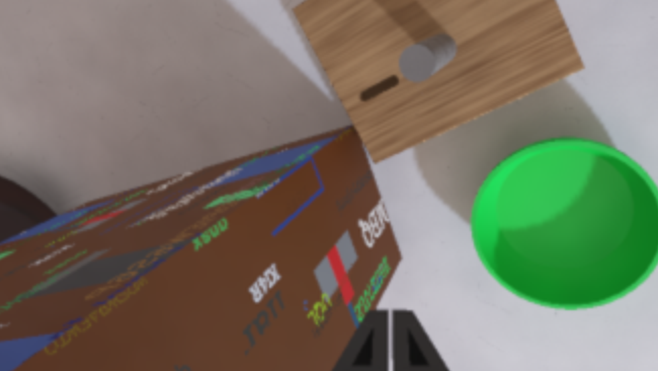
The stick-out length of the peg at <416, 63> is 1.8 inches.
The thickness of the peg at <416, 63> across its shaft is 0.5 inches.
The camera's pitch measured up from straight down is 31°.
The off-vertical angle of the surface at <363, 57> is 90°.
